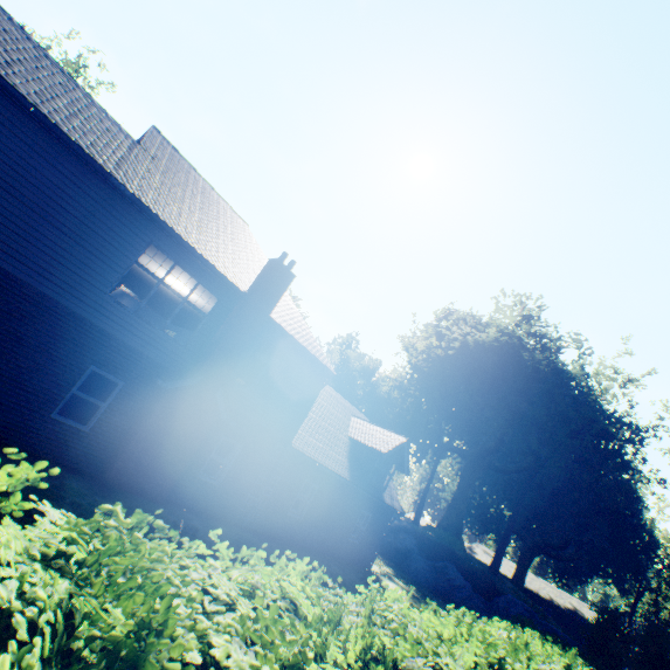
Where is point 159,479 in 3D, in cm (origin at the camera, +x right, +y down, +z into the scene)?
(-536, 442, 1149)

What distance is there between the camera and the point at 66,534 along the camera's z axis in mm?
2655

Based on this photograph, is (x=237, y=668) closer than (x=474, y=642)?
Yes

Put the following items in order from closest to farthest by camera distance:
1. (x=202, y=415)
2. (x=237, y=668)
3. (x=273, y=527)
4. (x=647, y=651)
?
1. (x=237, y=668)
2. (x=202, y=415)
3. (x=273, y=527)
4. (x=647, y=651)

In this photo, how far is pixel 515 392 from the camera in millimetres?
37287

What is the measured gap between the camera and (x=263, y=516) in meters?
15.3

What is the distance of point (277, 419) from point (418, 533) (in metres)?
25.4

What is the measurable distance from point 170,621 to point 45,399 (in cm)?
998

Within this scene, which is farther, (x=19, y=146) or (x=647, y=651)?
(x=647, y=651)

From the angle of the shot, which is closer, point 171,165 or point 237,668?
point 237,668

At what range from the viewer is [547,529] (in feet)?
187

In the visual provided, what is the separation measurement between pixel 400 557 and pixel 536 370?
933 inches

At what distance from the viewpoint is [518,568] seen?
5327 cm

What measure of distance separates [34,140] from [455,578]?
3352 cm

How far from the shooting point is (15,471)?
2992 mm

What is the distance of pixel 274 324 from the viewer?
13798 millimetres

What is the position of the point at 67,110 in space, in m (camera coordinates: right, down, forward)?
(-7.07, -5.92, 9.58)

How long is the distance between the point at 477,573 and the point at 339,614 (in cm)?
3236

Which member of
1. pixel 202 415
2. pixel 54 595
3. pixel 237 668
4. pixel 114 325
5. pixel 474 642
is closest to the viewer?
pixel 54 595

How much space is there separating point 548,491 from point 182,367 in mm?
52554

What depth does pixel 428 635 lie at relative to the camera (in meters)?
5.27

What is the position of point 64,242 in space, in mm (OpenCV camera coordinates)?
(-6938, -2371, 9426)

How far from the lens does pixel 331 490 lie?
58.9 feet
